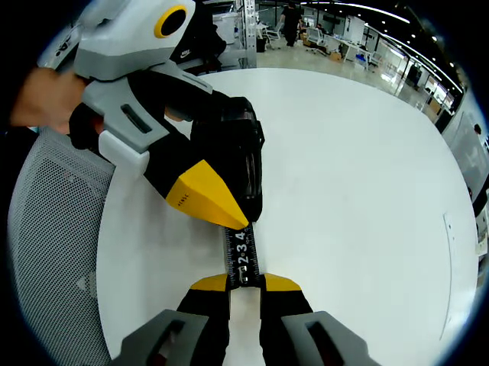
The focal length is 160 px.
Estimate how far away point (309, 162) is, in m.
0.169
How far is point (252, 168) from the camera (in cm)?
10.9
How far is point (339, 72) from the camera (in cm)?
180.4
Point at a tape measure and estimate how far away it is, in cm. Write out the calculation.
Location: (243, 271)
Endpoints: (227, 259), (256, 255)
Apparent span = sqrt((256 - 227)**2 + (259 - 255)**2) = 29 px
Real span ~ 2.1 cm
Depth = focal length * real span / apparent span = 160 * 2.1 / 29 = 11.6 cm
